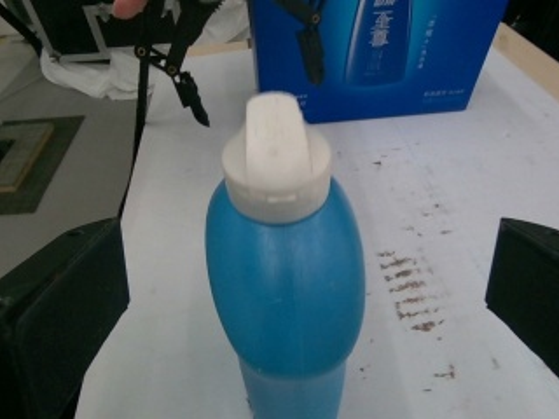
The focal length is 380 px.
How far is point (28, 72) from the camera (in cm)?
200.8
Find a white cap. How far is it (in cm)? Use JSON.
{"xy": [262, 196], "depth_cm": 10.4}
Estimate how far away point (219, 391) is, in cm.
24.5
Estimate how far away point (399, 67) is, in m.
0.40
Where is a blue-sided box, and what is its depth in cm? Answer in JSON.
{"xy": [374, 58], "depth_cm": 39.2}
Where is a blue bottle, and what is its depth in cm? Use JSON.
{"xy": [283, 248], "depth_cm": 11.2}
